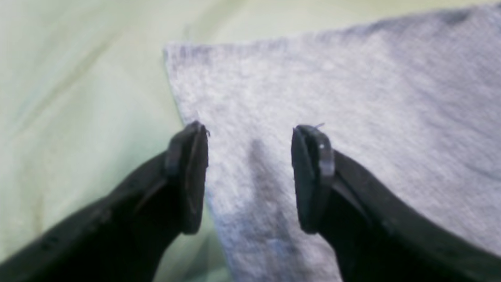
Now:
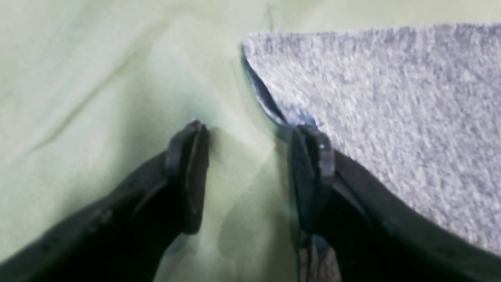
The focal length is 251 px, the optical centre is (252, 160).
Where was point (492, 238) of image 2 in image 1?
hidden
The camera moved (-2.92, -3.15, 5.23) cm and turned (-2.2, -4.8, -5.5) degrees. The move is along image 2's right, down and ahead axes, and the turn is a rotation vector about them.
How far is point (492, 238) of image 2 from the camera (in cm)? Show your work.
In image 1: hidden, so can't triangulate
Depth ≈ 12.1 cm
